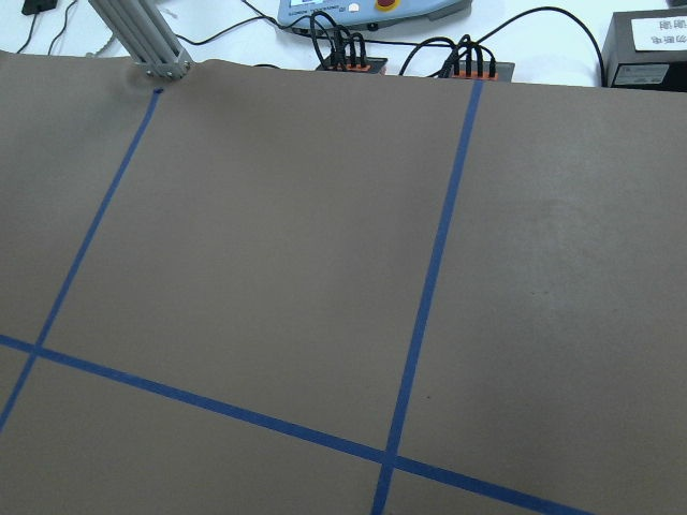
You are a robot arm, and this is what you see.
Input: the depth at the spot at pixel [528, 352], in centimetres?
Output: Maybe 41.7 cm.
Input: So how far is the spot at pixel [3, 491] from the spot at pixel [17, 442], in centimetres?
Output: Best guess: 4.5 cm.
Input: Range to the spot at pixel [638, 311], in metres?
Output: That's 0.411 m.
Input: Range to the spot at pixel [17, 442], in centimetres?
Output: About 49.1 cm from the camera.
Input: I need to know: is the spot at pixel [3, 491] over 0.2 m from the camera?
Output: yep
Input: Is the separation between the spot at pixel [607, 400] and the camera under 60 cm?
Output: yep
